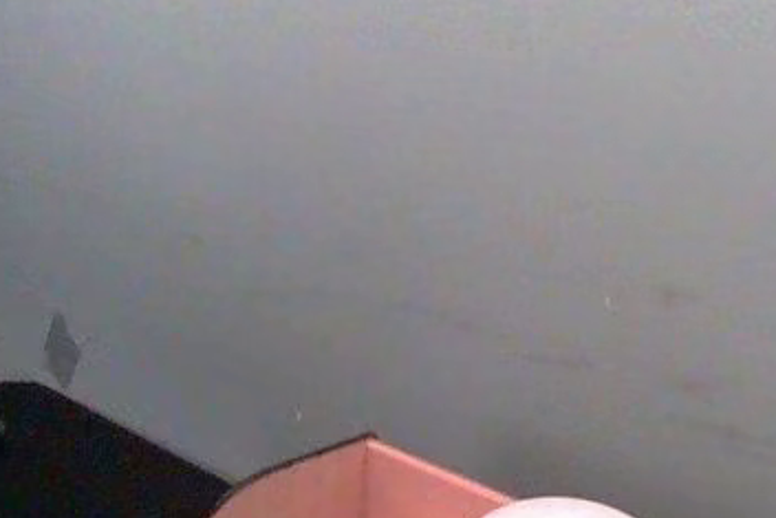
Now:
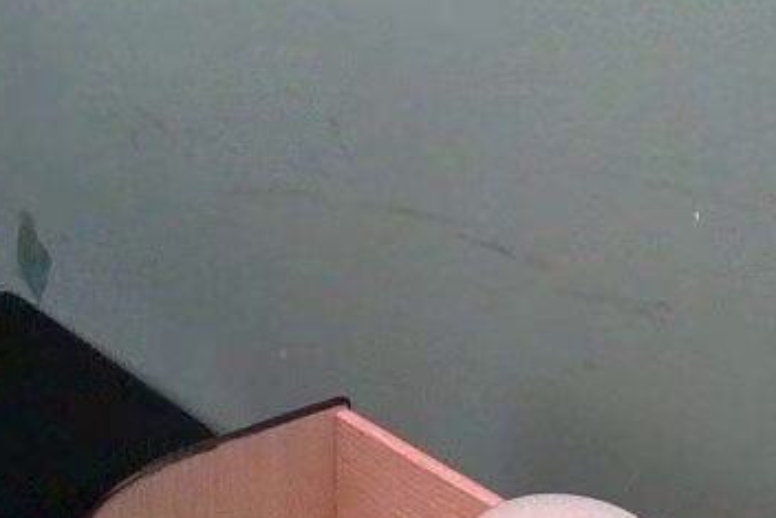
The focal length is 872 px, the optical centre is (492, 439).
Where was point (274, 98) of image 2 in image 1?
[294, 225]
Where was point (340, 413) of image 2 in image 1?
[370, 443]
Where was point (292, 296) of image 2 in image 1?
[306, 372]
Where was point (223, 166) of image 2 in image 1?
[250, 275]
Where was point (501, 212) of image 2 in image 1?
[471, 304]
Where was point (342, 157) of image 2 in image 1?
[349, 267]
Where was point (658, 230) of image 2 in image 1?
[580, 312]
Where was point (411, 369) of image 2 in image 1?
[405, 421]
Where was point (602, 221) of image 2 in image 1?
[542, 307]
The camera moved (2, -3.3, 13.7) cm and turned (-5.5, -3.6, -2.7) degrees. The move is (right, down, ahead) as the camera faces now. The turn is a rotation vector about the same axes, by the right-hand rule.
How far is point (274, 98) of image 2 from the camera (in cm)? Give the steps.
In image 1: (294, 225)
Lens distortion: small
Corrected for the turn = (294, 225) rotated by (5.5, 3.6, 2.7) degrees = (358, 129)
Shift in x = 358 - 274 = 84 px
Pixels from centre = 358 - 492 = -134 px
Depth = (focal length * move right - pixels from centre * move ahead) / shift = (872 * 2 - (-134) * 13.7) / 84 = (1744 - (-1835.8)) / 84 = 3579.8 / 84 = 42.6 cm
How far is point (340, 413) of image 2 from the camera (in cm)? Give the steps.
In image 1: (370, 443)
Lens distortion: small
Corrected for the turn = (370, 443) rotated by (5.5, 3.6, 2.7) degrees = (427, 355)
Shift in x = 427 - 340 = 87 px
Pixels from centre = 427 - 492 = -65 px
Depth = (focal length * move right - pixels from centre * move ahead) / shift = (872 * 2 - (-65) * 13.7) / 87 = (1744 - (-890.5)) / 87 = 2634.5 / 87 = 30.3 cm
